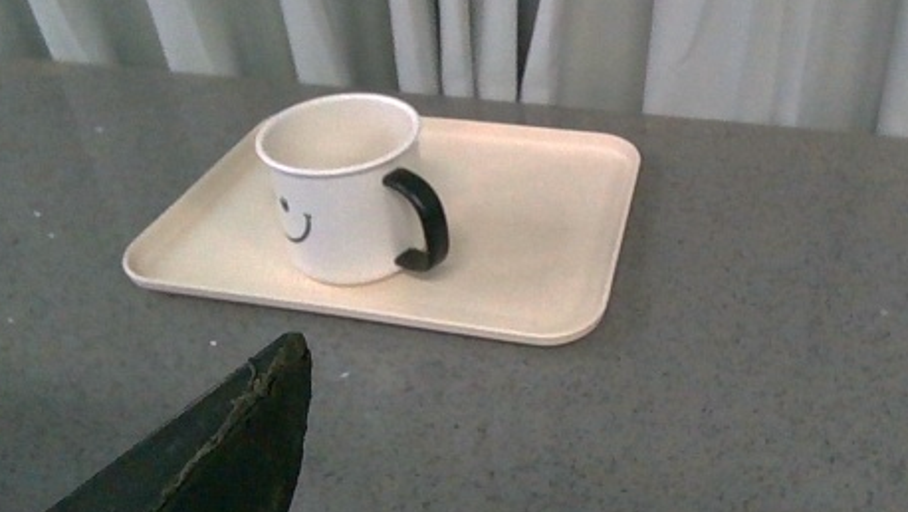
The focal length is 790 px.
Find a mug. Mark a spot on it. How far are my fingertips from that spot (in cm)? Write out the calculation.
Where the fingertips would meet: at (635, 361), depth ≈ 10.0 cm
Mug: at (363, 219), depth ≈ 44.6 cm
Ahead = object depth − fingertip depth = 44.6 − 10.0 = 34.6 cm
Right of the fingertips ≈ -12.6 cm
Down from the fingertips ≈ -0.3 cm
Straight-line distance = √(ahead² + right² + down²) = √(34.6² + (-12.6)² + (-0.3)²) = 36.8 cm
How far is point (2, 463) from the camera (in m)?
0.38
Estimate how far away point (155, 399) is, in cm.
41.2
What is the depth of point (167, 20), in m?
0.73
